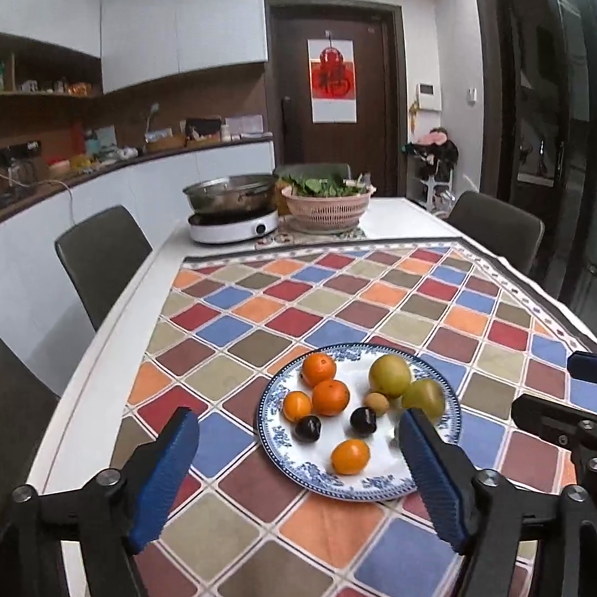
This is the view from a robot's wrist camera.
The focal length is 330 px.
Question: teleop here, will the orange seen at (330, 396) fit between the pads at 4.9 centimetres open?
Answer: yes

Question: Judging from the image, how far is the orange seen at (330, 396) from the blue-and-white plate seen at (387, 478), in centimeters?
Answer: roughly 10.1 centimetres

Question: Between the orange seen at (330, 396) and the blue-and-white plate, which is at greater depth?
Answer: That's the orange.

